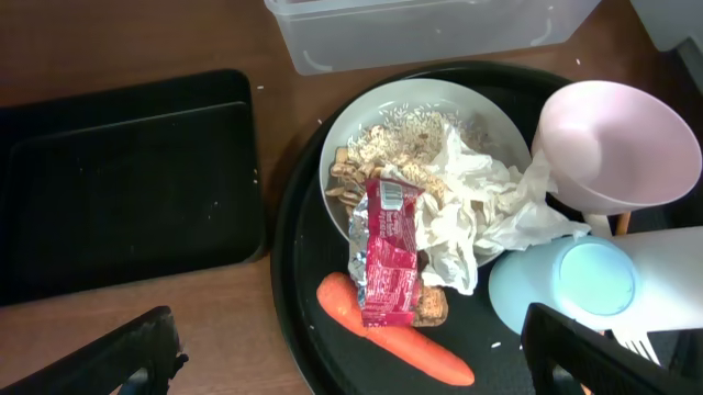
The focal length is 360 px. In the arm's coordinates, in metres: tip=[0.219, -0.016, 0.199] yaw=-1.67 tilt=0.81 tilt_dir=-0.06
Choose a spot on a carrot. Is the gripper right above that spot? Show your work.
Carrot: at (395, 338)
Going straight down, the gripper lands at: (361, 328)
Error right in the image ≈ 0.025 m
Error up in the image ≈ -0.007 m
Image right, in the arm's axes = (cos(yaw), sin(yaw)) = (cos(-1.67), sin(-1.67)) = (-0.099, -0.995)
Image up, in the arm's axes = (-sin(yaw), cos(yaw)) = (0.995, -0.099)
Move = error right * image right + error up * image up = 0.025 * (-0.099, -0.995) + (-0.007) * (0.995, -0.099) = (-0.009, -0.024) m
Target = tip + move = (0.219, -0.016) + (-0.009, -0.024) = (0.210, -0.040) m
Length of the move = sqrt((-0.009)^2 + (-0.024)^2) = 0.026 m
Lined up (within 0.02 m)? 0.026 >= 0.02, so no
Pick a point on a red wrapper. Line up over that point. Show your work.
Red wrapper: at (387, 251)
Going straight down, the gripper lands at: (361, 328)
Error right in the image ≈ 0.017 m
Error up in the image ≈ 0.050 m
Image right, in the arm's axes = (cos(yaw), sin(yaw)) = (cos(-1.67), sin(-1.67)) = (-0.099, -0.995)
Image up, in the arm's axes = (-sin(yaw), cos(yaw)) = (0.995, -0.099)
Move = error right * image right + error up * image up = 0.017 * (-0.099, -0.995) + 0.050 * (0.995, -0.099) = (0.048, -0.022) m
Target = tip + move = (0.219, -0.016) + (0.048, -0.022) = (0.267, -0.038) m
Length of the move = sqrt(0.048^2 + (-0.022)^2) = 0.053 m
Lined up already (within 0.02 m)? 0.053 >= 0.02, so no
